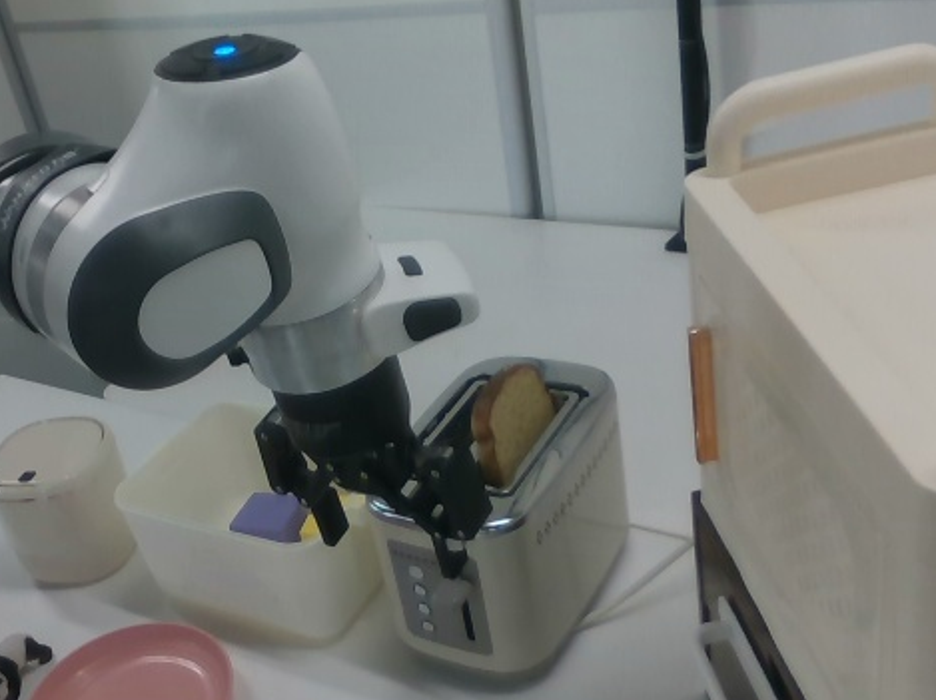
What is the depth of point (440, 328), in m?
0.652
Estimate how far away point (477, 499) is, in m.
0.714
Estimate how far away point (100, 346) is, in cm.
55.4
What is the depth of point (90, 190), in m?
0.570
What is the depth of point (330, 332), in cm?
62.6
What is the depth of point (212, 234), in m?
0.550
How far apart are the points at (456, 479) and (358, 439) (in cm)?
6.2
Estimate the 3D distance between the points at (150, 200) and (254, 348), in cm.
12.3
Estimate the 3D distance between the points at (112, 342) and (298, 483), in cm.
25.8
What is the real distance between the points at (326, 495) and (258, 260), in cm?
25.9
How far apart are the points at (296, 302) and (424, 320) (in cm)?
7.6
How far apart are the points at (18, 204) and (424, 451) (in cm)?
26.4
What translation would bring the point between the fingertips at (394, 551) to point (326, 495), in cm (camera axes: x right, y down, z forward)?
-4.4, -3.6, 0.4
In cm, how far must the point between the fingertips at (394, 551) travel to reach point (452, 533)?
7.0
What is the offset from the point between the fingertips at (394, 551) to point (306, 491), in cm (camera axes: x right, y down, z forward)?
-5.7, -4.0, -1.3
